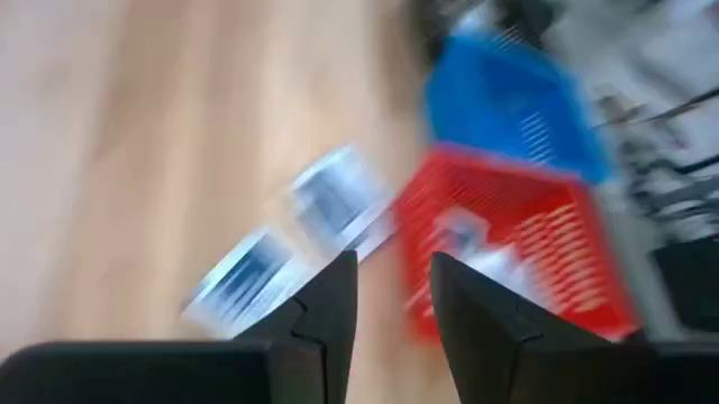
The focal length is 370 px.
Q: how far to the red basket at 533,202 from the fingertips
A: Roughly 22.2 cm
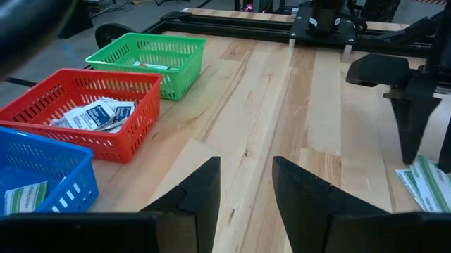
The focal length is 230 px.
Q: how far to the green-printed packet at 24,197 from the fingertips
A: Roughly 23.9 cm
